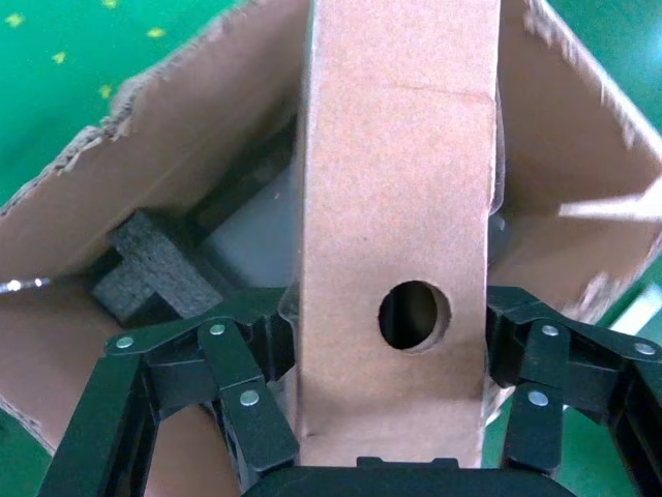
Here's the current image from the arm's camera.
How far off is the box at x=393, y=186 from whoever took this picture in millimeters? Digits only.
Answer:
118
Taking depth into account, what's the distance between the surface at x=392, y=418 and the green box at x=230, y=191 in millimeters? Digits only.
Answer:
Not in the image.
